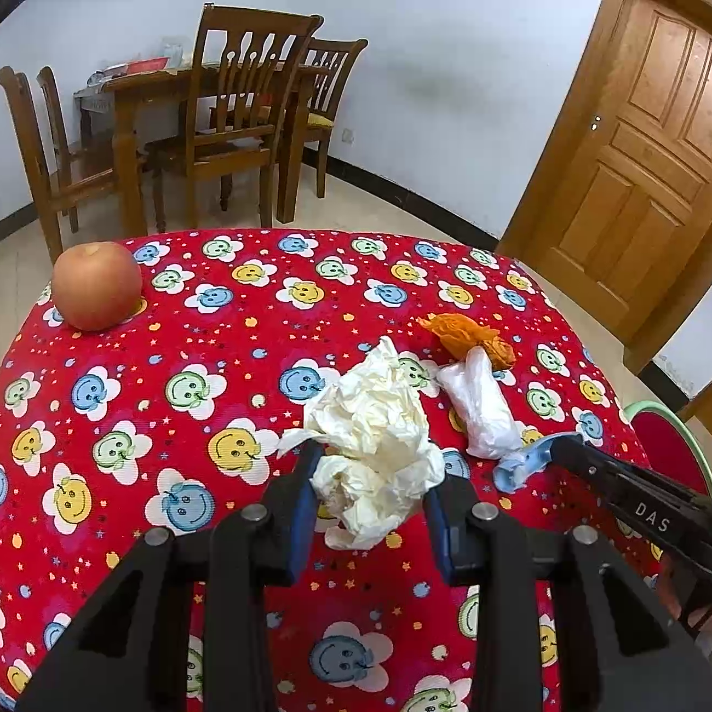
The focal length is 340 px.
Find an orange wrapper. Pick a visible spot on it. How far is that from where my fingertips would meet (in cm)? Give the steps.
Where the fingertips would meet: pixel (374, 450), depth ~ 13.1 cm
Orange wrapper: pixel (459, 332), depth ~ 21.0 cm
Ahead = object depth - fingertip depth = 21.0 - 13.1 = 7.9 cm
Right of the fingertips ~ 5.4 cm
Down from the fingertips ~ -5.4 cm
Distance = sqrt(ahead**2 + right**2 + down**2) = sqrt(7.9**2 + 5.4**2 + (-5.4)**2) = 11.0 cm
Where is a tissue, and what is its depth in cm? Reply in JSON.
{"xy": [379, 470], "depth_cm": 9.6}
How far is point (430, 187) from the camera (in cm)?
161.9
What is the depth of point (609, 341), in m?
1.453
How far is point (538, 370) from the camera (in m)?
0.265
